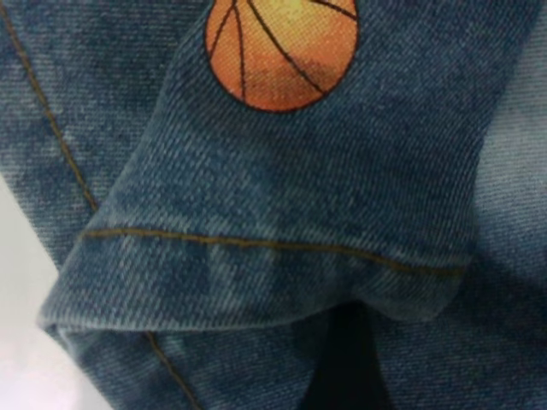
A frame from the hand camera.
camera to the spot at (426, 52) distance pls
I need it in cm.
Answer: 12.2
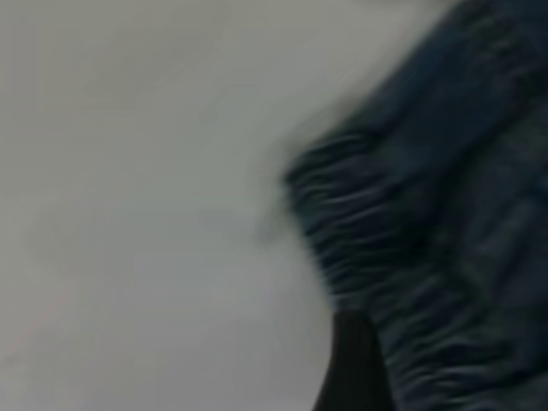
camera to the spot at (79, 78) distance pls
I need it in cm.
Answer: 38.9
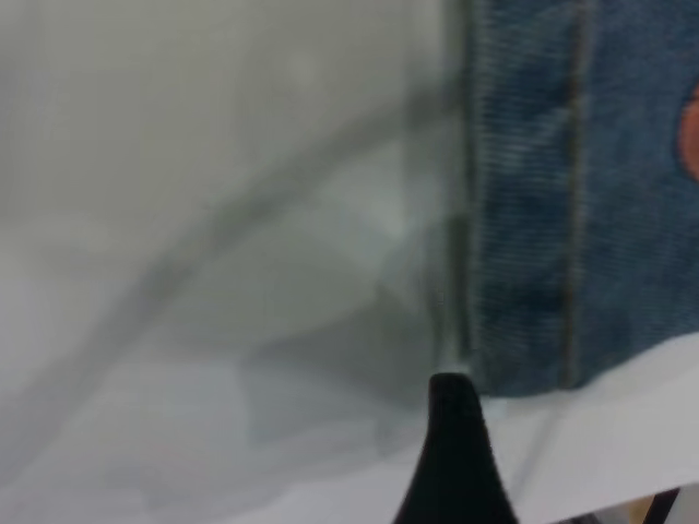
camera to the spot at (431, 504) distance pls
I need it in cm.
Answer: 8.5
